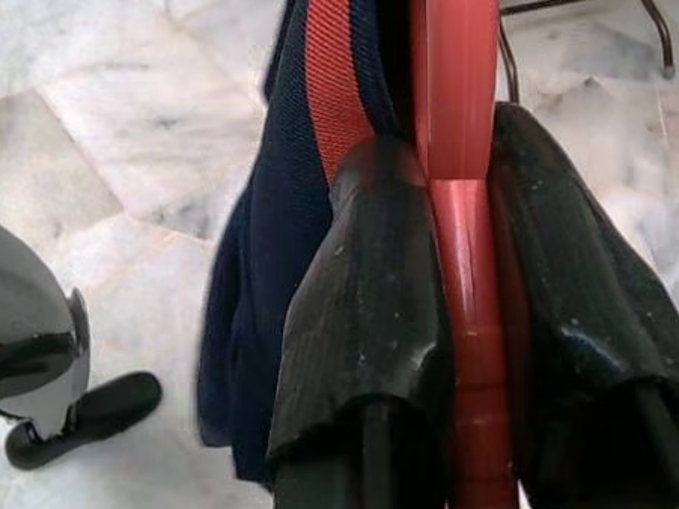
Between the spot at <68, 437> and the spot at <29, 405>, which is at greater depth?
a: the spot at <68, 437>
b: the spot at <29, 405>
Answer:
a
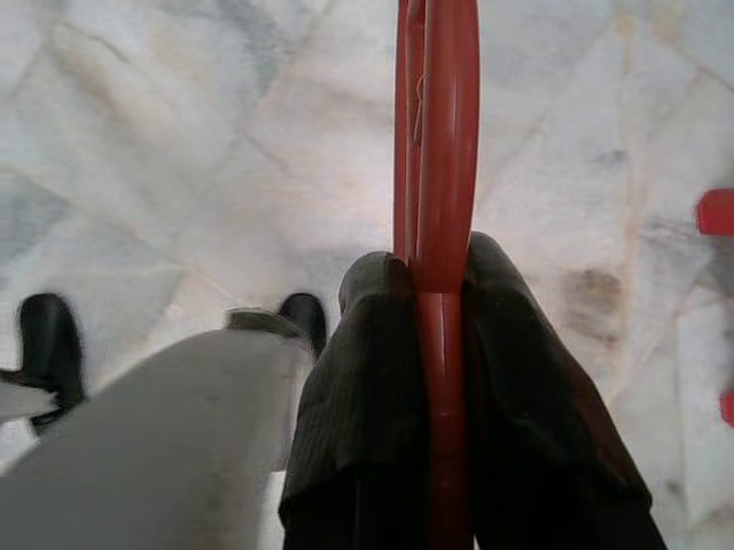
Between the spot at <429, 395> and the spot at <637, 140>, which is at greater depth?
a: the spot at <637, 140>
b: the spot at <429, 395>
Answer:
a
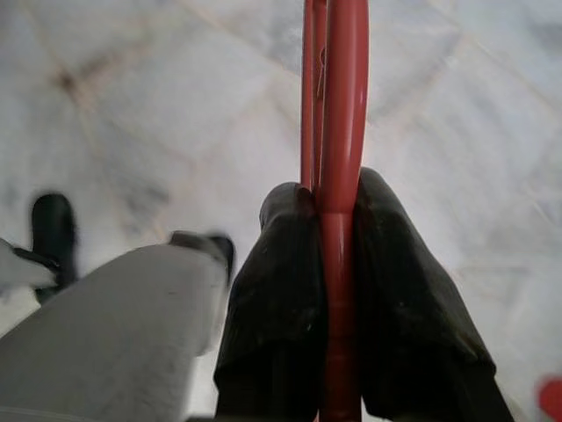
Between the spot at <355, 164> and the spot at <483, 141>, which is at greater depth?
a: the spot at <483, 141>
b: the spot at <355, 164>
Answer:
a
